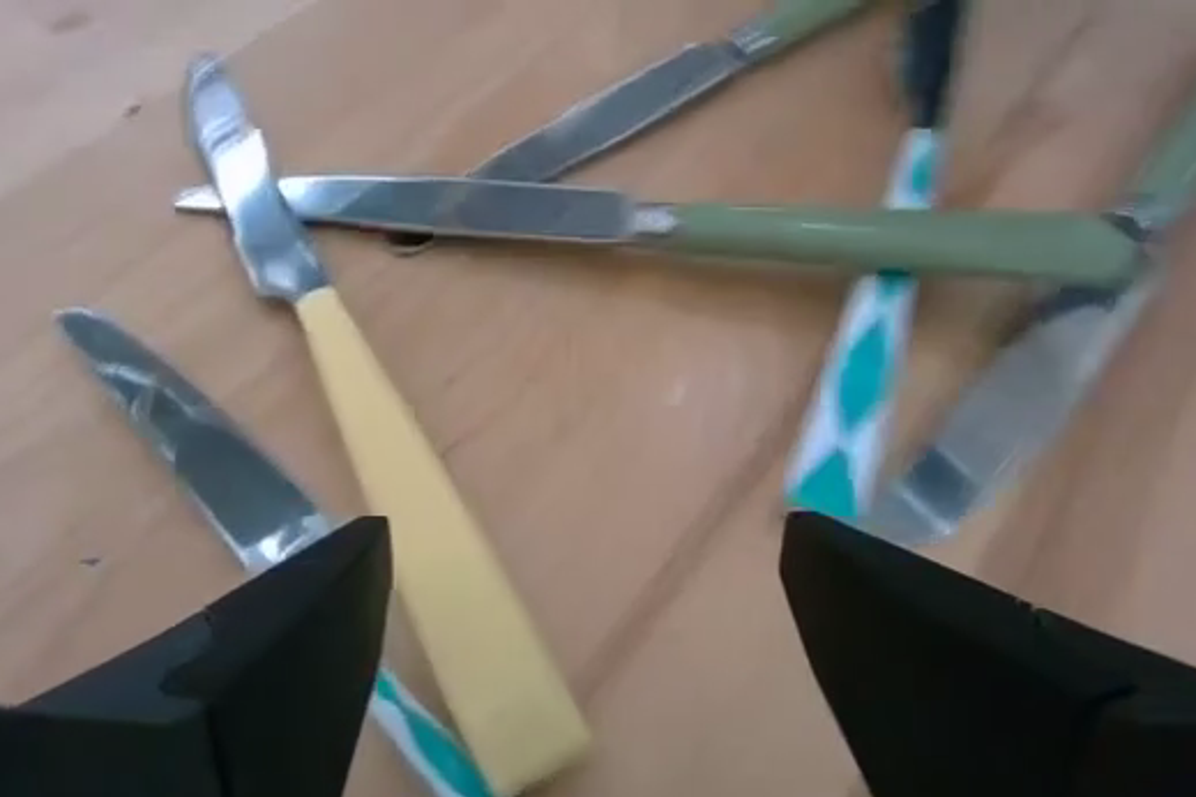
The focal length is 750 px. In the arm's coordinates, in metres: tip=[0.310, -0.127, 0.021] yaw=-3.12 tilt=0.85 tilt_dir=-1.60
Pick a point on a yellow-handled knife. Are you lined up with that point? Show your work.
Yellow-handled knife: pixel (427, 542)
Going straight down, the gripper lands at: (558, 610)
Error right in the image ≈ -0.025 m
Error up in the image ≈ 0.012 m
Image right, in the arm's axes = (cos(yaw), sin(yaw)) = (cos(-3.12), sin(-3.12)) = (-1.000, -0.022)
Image up, in the arm's axes = (-sin(yaw), cos(yaw)) = (0.022, -1.000)
Move = error right × image right + error up × image up = -0.025 × (-1.000, -0.022) + 0.012 × (0.022, -1.000) = (0.025, -0.011) m
Target = tip + move = (0.310, -0.127) + (0.025, -0.011) = (0.335, -0.138) m
Distance to move = √(0.025² + (-0.011)²) = 0.027 m
Lined up (within 0.02 m)? 0.027 ≥ 0.02, so no
